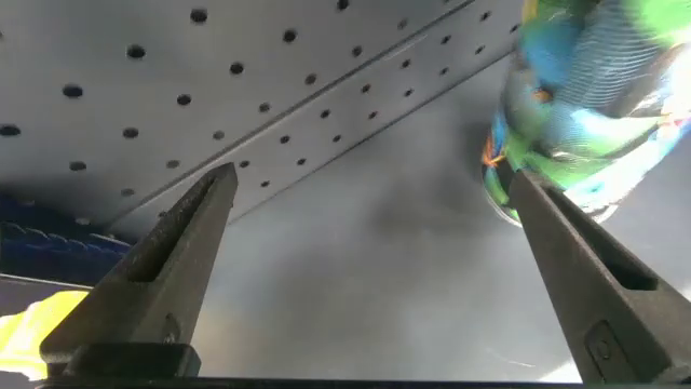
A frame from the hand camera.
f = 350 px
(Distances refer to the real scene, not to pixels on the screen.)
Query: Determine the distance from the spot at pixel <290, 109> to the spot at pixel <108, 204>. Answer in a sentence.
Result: The actual distance between the spot at pixel <290, 109> and the spot at pixel <108, 204> is close to 9.1 centimeters.
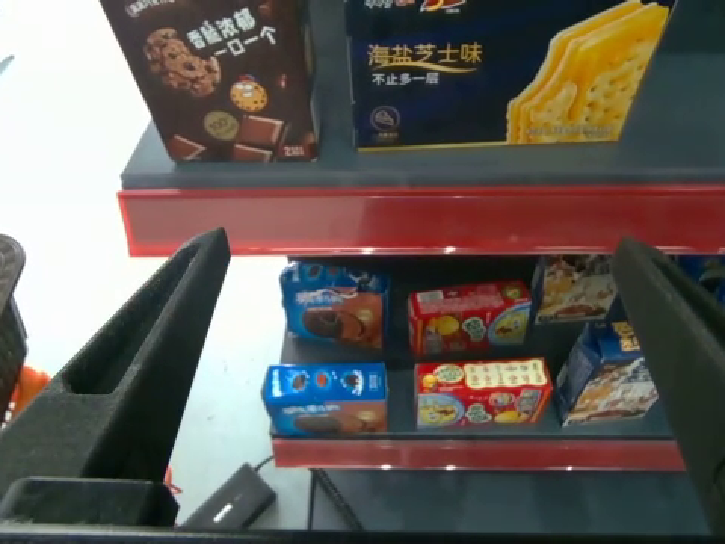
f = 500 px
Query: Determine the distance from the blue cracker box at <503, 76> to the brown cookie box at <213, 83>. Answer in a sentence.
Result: The actual distance between the blue cracker box at <503, 76> and the brown cookie box at <213, 83> is close to 14.7 centimeters.
